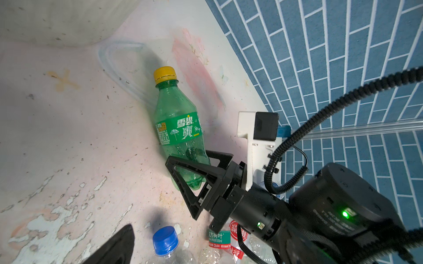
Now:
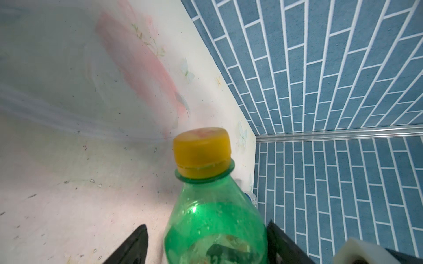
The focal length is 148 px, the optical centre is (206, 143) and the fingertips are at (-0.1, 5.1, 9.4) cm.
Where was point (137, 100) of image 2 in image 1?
[193, 96]
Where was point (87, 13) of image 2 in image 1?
[168, 41]
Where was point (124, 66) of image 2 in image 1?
[186, 72]
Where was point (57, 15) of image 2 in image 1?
[156, 44]
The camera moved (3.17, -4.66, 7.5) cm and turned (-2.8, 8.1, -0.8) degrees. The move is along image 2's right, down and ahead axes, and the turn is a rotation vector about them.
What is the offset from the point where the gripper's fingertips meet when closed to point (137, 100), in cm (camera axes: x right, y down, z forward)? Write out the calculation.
Match in image 1: (193, 96)
Lens distortion: small
Without the rotation = (193, 96) rotated by (2.8, -8.1, 0.8) degrees = (172, 86)
Disparity in x = 172 - 137 = 35 px
Pixels from centre = 172 - 206 = -34 px
Depth = (focal length * move right - pixels from centre * move ahead) / disparity = (148 * 3.17 - (-34) * 7.5) / 35 = (469.16 - (-255)) / 35 = 724.16 / 35 = 20.7 cm
Right of the camera ~ -9.6 cm
Down from the camera ~ -5.7 cm
From the fingertips = (right, down, depth) - fingertips = (-9.6, -5.7, 20.7) - (-0.1, 5.1, 9.4) = (-9.5, -10.8, 11.3) cm
Between the fingers? no
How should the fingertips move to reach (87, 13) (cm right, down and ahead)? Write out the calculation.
Match in image 1: (168, 41)
Lens distortion: small
Without the rotation = (168, 41) rotated by (2.8, -8.1, 0.8) degrees = (144, 24)
Disparity in x = 144 - 87 = 57 px
Pixels from centre = 144 - 206 = -62 px
Depth = (focal length * move right - pixels from centre * move ahead) / disparity = (148 * 3.17 - (-62) * 7.5) / 57 = (469.16 - (-465)) / 57 = 934.16 / 57 = 16.4 cm
Right of the camera ~ -13.1 cm
Down from the camera ~ -13.6 cm
From the fingertips = (right, down, depth) - fingertips = (-13.1, -13.6, 16.4) - (-0.1, 5.1, 9.4) = (-13.0, -18.7, 7.0) cm
Between the fingers? no
